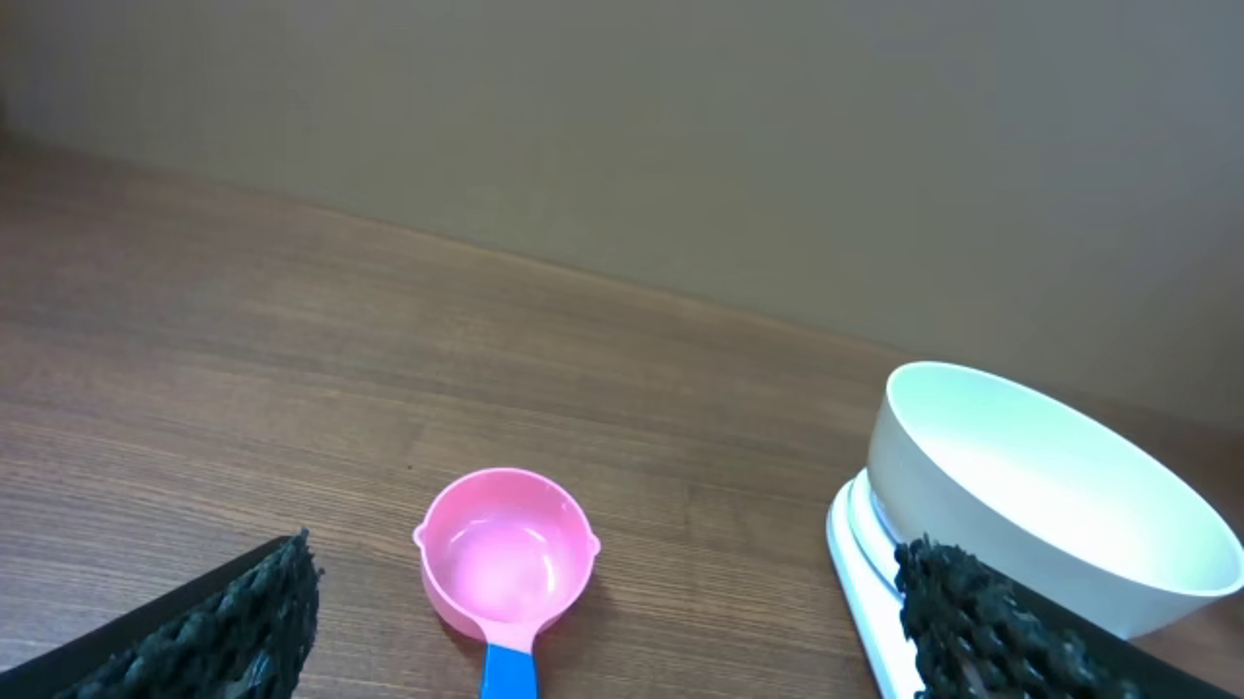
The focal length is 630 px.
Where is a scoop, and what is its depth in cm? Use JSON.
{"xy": [508, 542], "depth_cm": 30.0}
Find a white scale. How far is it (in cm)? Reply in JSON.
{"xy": [858, 532], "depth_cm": 34.1}
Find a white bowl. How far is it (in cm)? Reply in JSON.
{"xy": [1003, 474], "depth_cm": 38.1}
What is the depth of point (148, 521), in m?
0.27
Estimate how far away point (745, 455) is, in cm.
43.0
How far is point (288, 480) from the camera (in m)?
0.31
